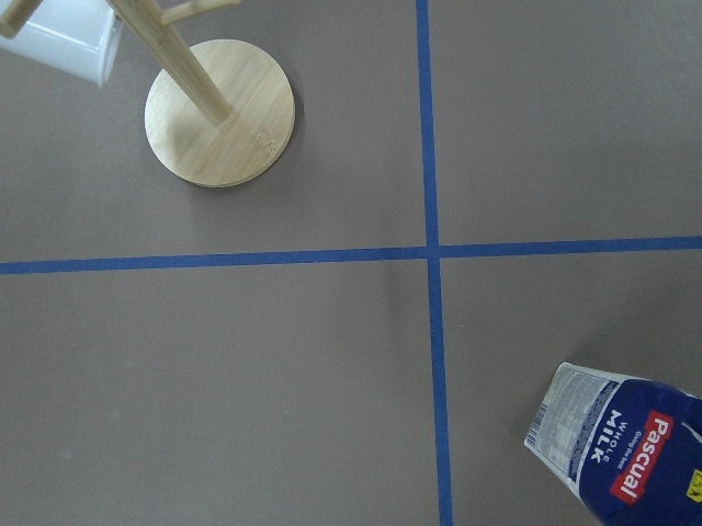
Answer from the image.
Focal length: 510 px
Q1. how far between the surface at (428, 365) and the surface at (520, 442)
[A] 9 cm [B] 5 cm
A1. [A] 9 cm

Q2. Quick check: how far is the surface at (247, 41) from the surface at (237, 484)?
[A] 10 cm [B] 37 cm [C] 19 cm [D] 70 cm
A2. [B] 37 cm

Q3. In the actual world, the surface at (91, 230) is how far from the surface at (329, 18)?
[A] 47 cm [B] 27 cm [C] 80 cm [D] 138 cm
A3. [B] 27 cm

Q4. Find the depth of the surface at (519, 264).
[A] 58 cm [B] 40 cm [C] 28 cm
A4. [B] 40 cm

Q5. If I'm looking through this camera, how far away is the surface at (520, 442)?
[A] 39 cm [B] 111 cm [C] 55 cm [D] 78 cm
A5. [A] 39 cm

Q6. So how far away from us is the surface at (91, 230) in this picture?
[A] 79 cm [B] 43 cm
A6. [B] 43 cm

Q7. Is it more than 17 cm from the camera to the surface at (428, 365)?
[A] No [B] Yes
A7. [B] Yes

